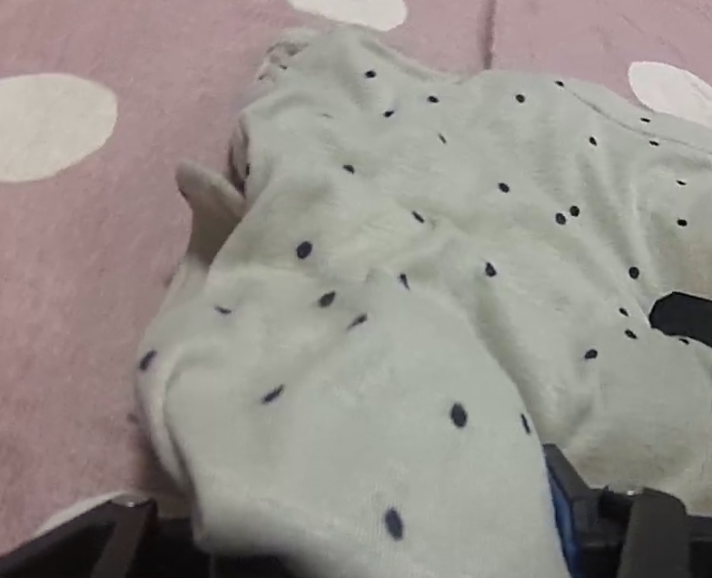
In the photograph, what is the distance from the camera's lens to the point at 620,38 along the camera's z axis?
376 mm

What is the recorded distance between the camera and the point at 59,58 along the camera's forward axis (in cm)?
25.9

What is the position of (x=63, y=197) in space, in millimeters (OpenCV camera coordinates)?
(-100, -31, 211)

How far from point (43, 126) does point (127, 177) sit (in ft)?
0.153

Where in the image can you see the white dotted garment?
[459, 222]

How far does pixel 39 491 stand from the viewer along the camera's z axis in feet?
0.491

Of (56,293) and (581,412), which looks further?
(56,293)

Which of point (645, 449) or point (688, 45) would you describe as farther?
point (688, 45)

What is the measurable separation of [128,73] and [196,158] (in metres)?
0.062

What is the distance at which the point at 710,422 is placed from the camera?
0.512 ft

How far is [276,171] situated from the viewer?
16.9cm

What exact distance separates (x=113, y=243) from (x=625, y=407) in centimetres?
15.9

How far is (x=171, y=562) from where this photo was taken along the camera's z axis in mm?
92

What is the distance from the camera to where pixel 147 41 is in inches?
10.97

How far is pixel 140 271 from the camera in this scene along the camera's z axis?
20.0 centimetres

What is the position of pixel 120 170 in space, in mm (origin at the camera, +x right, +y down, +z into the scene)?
(-84, -42, 225)

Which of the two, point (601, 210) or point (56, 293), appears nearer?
point (56, 293)

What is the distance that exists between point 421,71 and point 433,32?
0.310 feet
